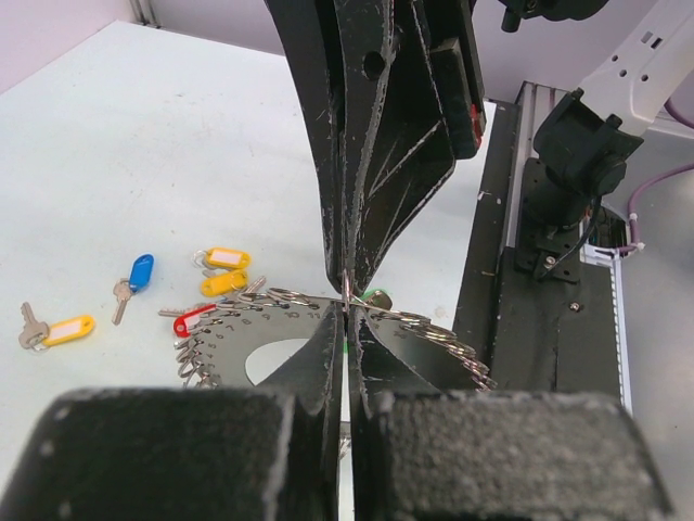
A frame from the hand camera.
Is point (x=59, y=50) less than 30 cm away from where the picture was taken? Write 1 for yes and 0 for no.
0

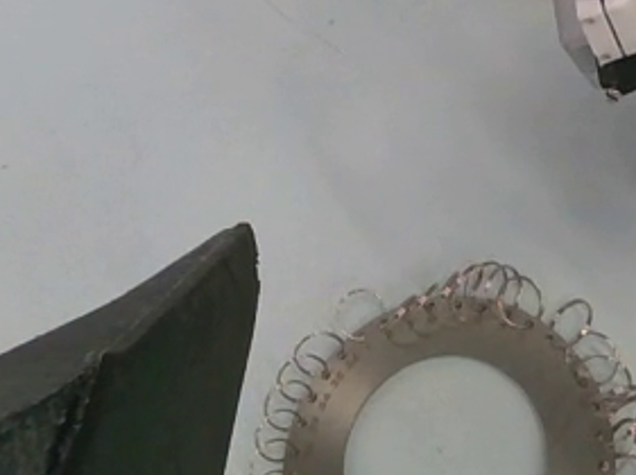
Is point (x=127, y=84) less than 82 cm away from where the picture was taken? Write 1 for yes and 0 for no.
1

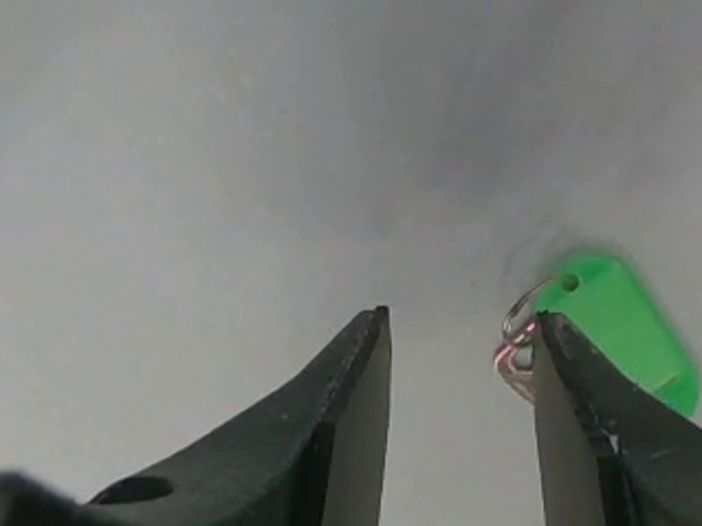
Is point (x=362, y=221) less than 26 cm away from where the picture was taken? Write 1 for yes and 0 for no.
1

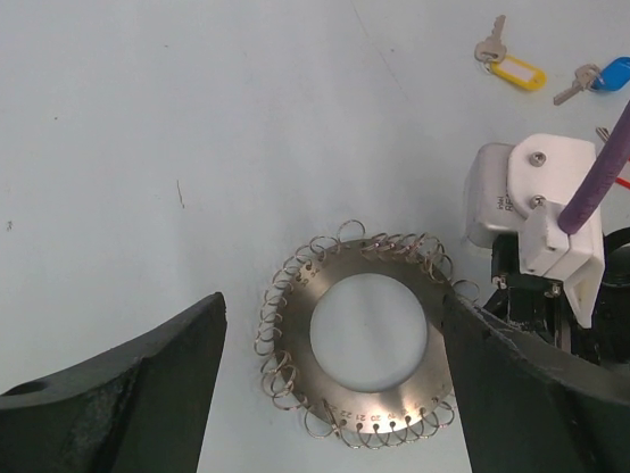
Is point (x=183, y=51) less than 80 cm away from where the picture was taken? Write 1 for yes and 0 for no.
1

